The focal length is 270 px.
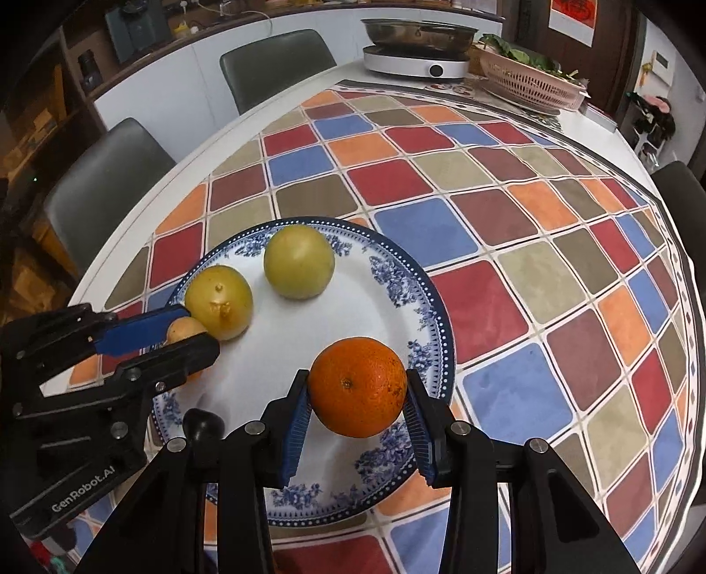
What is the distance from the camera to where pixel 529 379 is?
150 mm

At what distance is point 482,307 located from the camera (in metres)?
0.177

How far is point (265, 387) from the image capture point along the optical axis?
0.160m

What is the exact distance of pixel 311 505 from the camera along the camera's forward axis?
117mm

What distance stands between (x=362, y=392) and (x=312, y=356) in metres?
0.082

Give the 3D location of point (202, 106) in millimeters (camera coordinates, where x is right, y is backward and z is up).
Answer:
(-543, -649, 695)

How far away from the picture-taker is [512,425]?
13.8 centimetres

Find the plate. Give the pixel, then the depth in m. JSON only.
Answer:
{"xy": [397, 283], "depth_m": 0.178}

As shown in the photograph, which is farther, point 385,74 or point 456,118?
point 385,74

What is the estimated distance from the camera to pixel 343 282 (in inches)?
7.40

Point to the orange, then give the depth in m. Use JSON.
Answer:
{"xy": [358, 385], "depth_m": 0.091}

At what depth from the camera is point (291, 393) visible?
95mm

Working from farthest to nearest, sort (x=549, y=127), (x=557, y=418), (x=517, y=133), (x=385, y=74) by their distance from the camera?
(x=385, y=74) > (x=549, y=127) > (x=517, y=133) > (x=557, y=418)

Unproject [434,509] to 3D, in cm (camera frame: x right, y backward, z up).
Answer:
(4.5, -12.0, -11.9)

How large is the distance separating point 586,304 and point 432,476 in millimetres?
208

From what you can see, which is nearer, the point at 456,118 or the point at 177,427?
the point at 177,427

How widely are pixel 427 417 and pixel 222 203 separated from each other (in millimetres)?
283

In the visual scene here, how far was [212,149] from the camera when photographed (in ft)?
1.079

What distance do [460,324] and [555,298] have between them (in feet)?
0.296
